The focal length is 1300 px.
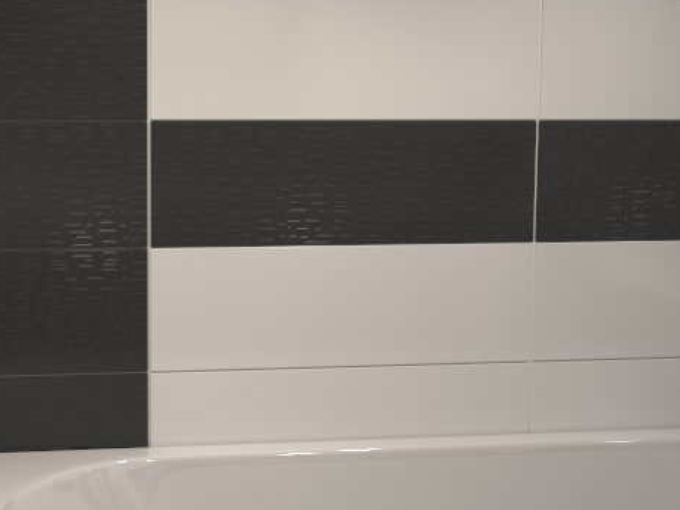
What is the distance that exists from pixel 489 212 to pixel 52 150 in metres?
1.01

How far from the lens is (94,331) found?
284 cm

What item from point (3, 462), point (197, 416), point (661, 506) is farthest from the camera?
point (661, 506)

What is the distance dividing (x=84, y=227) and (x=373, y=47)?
0.76 meters

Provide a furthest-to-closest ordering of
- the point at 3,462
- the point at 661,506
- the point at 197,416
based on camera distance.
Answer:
the point at 661,506
the point at 197,416
the point at 3,462

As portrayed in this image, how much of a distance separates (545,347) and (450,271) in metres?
0.30

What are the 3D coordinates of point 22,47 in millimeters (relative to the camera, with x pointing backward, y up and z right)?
(-2732, 445, -678)

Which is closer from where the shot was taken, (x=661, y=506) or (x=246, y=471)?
(x=246, y=471)

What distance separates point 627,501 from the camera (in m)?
3.10

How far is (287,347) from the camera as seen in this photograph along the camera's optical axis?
117 inches

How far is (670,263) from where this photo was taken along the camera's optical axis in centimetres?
318

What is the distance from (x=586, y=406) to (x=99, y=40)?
4.67 feet

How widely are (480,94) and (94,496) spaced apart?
48.9 inches

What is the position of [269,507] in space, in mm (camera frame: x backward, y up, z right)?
(-2881, -558, -157)

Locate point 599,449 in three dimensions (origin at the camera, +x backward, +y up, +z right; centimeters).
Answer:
(-308, -45, 59)

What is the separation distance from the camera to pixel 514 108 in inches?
120

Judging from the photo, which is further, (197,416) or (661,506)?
(661,506)

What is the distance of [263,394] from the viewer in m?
2.96

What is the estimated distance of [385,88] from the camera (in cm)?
295

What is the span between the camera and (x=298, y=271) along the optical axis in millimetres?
2945

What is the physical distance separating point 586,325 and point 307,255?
2.28 ft

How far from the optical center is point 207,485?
112 inches

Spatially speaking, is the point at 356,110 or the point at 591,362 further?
the point at 591,362
